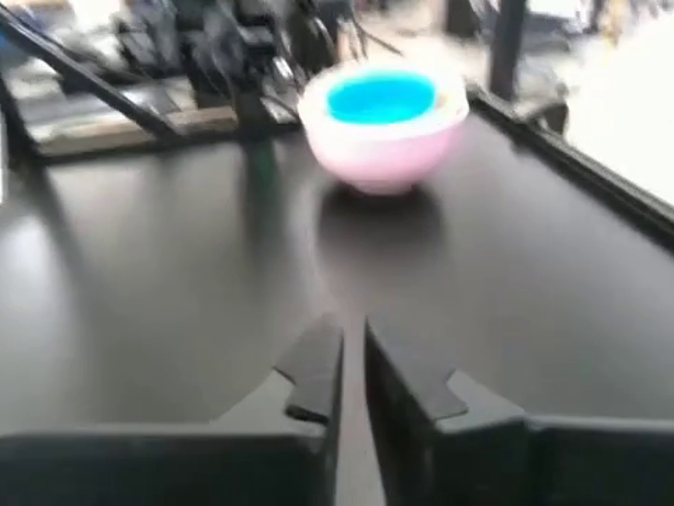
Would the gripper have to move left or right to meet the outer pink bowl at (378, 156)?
Right.
